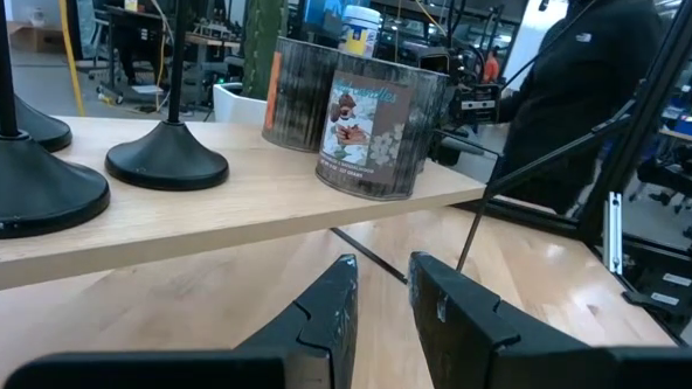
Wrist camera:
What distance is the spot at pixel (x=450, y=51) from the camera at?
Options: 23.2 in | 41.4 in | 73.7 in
23.2 in

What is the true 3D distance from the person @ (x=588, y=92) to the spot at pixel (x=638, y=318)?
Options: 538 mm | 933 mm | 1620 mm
538 mm

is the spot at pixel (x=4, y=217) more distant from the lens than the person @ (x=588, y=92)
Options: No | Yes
No

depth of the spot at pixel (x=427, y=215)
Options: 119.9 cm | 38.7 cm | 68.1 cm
68.1 cm

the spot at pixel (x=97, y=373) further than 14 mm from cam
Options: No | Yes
Yes

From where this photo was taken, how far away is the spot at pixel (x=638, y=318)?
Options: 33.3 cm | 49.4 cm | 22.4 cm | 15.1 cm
49.4 cm

